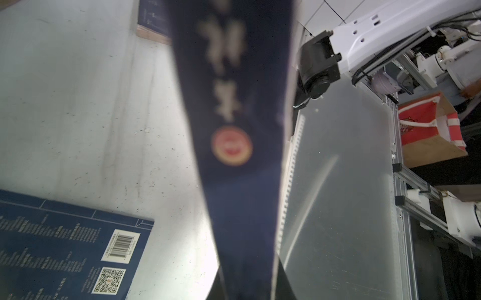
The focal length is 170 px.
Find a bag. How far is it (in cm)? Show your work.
Location: (431, 139)
Endpoints: (422, 97), (436, 162)
Size in the image = √((436 - 422)² + (162 - 97)²) = 66 px
Physical size ≈ 26.4 cm
Depth = focal length × physical size / size in the image = 170 × 26.4 / 66 = 68.0 cm
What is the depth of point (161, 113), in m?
0.285
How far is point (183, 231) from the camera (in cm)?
25.7
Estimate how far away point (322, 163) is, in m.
0.438
